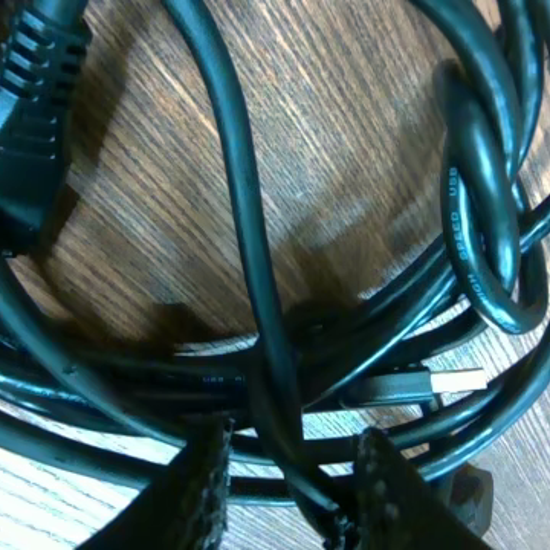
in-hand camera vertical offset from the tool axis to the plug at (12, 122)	6.2 cm up
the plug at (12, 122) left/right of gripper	left
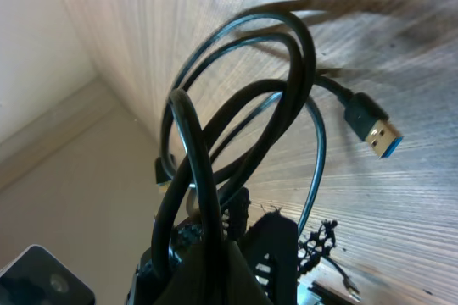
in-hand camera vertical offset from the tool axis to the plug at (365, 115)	3.2 cm up
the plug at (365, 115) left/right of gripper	right
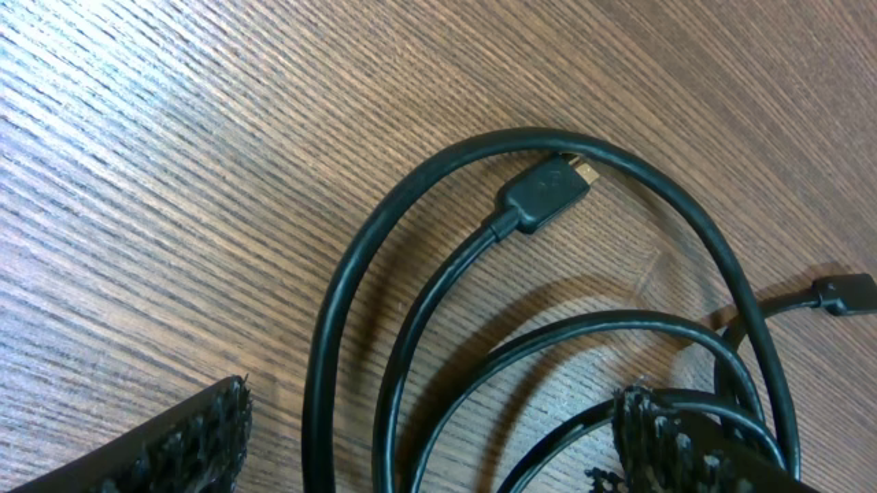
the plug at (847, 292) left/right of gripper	right
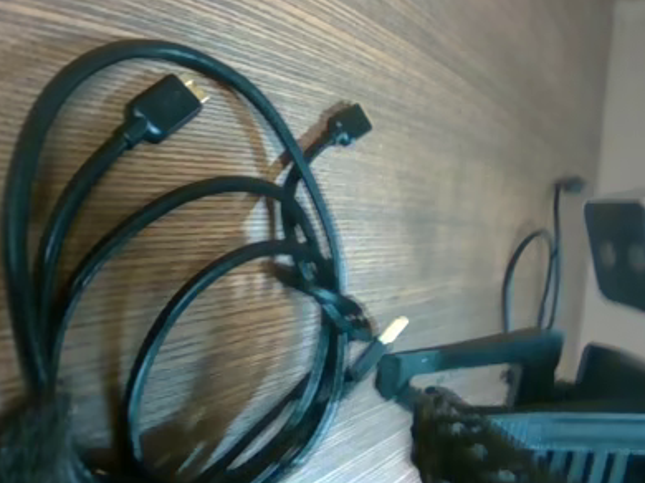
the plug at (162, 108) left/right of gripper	left
